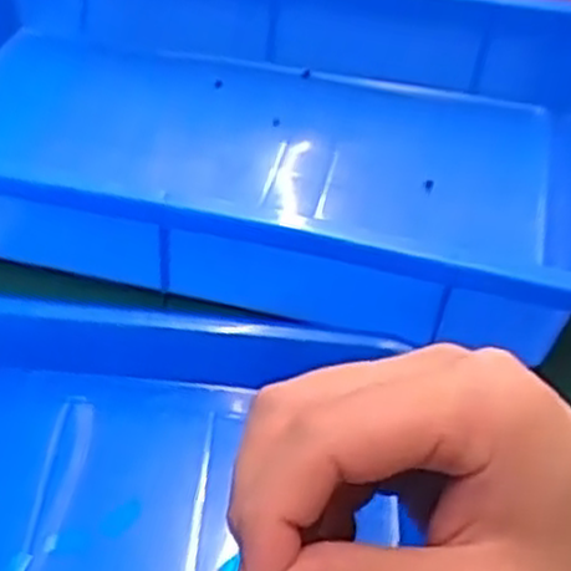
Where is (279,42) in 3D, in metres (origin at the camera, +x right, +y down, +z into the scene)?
(-0.005, -0.141, 0.562)

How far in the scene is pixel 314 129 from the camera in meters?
0.551

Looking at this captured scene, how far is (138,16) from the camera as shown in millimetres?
574

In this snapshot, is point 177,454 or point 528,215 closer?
point 177,454

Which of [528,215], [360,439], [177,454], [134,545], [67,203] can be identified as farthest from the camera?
[528,215]

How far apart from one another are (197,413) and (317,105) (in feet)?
0.844

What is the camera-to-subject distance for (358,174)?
50.6 cm

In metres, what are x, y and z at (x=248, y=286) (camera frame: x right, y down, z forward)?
(-0.017, 0.001, 0.416)

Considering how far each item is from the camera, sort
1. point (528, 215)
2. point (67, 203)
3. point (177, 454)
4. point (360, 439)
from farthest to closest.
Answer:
point (528, 215)
point (67, 203)
point (177, 454)
point (360, 439)

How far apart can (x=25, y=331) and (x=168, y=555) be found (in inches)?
4.73

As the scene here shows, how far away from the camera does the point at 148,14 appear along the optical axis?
572 millimetres

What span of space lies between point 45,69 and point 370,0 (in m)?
0.196

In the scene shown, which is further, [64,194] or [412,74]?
[412,74]

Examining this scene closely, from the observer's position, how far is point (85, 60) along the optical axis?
573 millimetres

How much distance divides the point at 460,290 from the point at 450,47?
8.58 inches

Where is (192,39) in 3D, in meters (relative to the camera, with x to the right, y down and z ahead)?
(-0.058, -0.149, 0.577)

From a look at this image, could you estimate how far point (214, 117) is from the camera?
53.0cm

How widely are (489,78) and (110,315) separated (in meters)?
0.285

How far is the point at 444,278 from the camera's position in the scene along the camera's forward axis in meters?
0.378

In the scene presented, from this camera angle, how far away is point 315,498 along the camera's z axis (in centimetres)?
20.8

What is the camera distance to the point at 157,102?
542 mm

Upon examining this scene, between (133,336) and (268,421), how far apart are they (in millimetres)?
171
